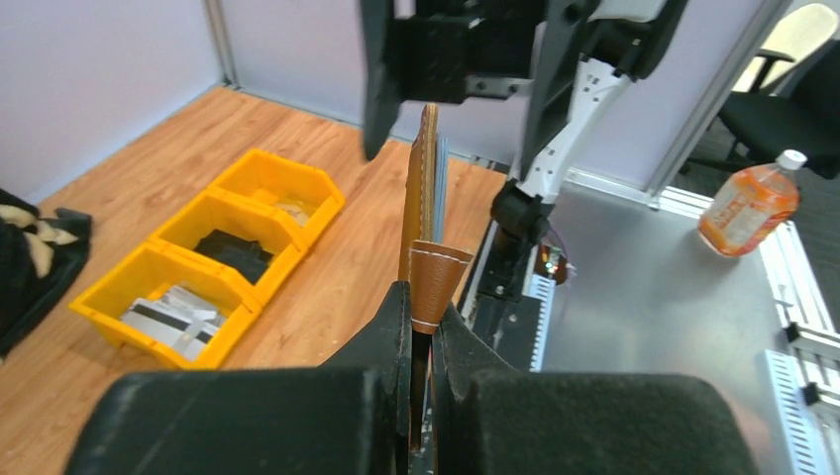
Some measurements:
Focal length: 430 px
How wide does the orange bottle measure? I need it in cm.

It measures about 10.8 cm.

